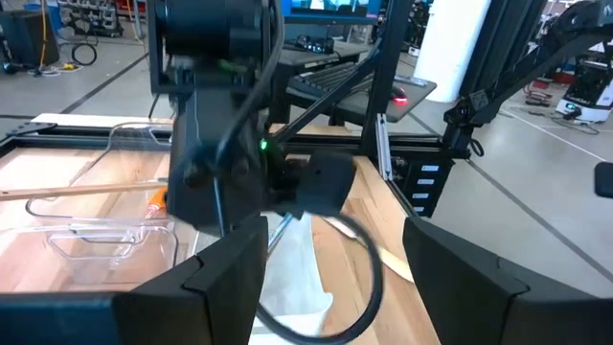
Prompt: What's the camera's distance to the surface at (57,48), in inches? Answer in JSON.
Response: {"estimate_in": 152.9}

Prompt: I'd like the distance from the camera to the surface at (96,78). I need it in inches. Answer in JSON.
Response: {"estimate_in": 141.4}

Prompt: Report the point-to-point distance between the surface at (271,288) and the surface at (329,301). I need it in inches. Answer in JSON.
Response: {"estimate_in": 4.5}

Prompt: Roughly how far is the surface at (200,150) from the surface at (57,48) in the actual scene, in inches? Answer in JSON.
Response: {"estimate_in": 200.9}

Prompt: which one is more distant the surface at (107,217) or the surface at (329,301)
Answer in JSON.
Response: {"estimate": "surface at (107,217)"}

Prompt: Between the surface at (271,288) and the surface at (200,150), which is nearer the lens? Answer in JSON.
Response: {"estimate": "surface at (200,150)"}

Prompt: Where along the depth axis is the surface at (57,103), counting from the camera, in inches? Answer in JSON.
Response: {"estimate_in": 112.7}

